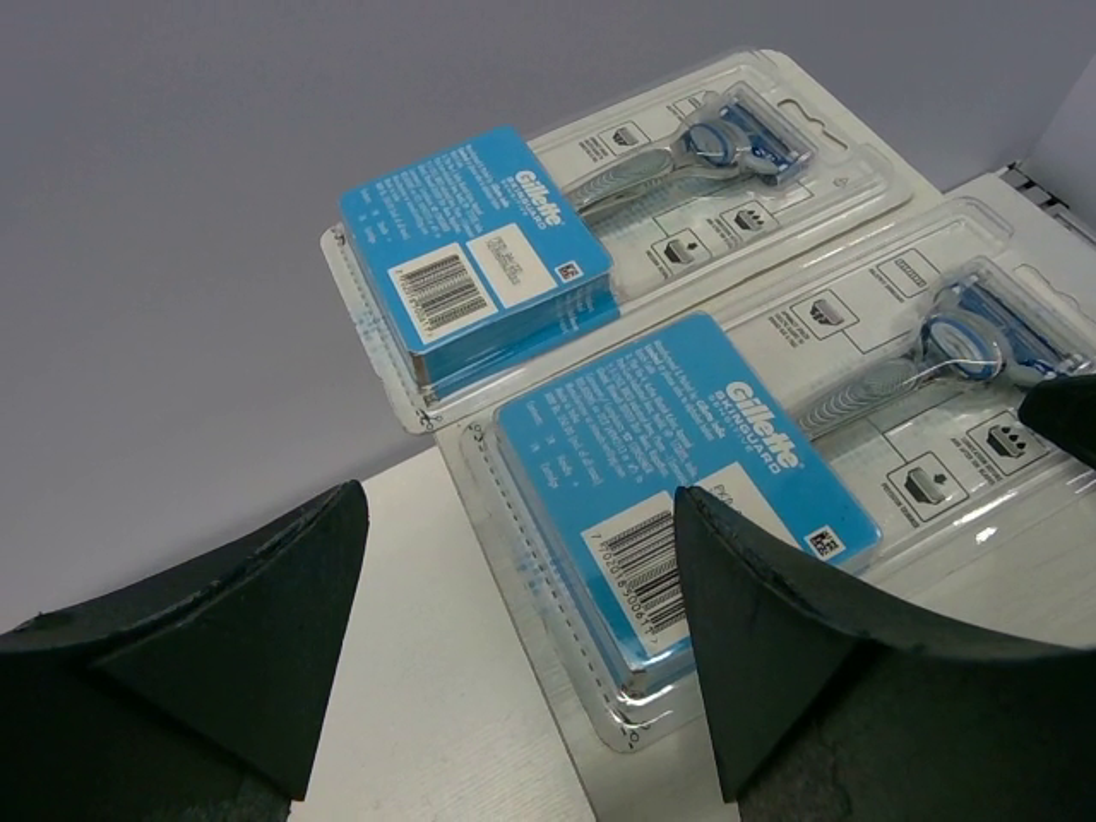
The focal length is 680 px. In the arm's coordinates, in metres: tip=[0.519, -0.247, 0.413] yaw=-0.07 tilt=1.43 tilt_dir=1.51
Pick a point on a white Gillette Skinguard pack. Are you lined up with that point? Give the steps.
White Gillette Skinguard pack: pixel (500, 249)
Going straight down, the gripper lands at: (539, 550)
Gap right in the picture ~ -0.012 m
Gap up in the picture ~ 0.095 m
Picture right, in the arm's axes = (cos(yaw), sin(yaw)) = (cos(-0.07), sin(-0.07)) = (0.998, -0.070)
Picture up, in the arm's axes = (-sin(yaw), cos(yaw)) = (0.070, 0.998)
Move = gap right * picture right + gap up * picture up = -0.012 * (0.998, -0.070) + 0.095 * (0.070, 0.998) = (-0.005, 0.096) m
Target = tip + move = (0.519, -0.247) + (-0.005, 0.096) = (0.514, -0.151) m
Distance to move = sqrt((-0.005)**2 + 0.096**2) = 0.096 m
Lined up (within 0.02 m)? 0.096 >= 0.02, so no
